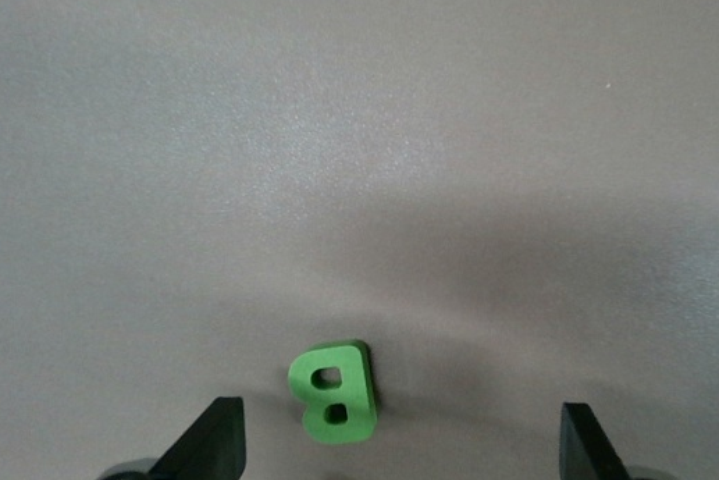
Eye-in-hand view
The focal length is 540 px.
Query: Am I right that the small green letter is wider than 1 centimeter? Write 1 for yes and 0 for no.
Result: 1
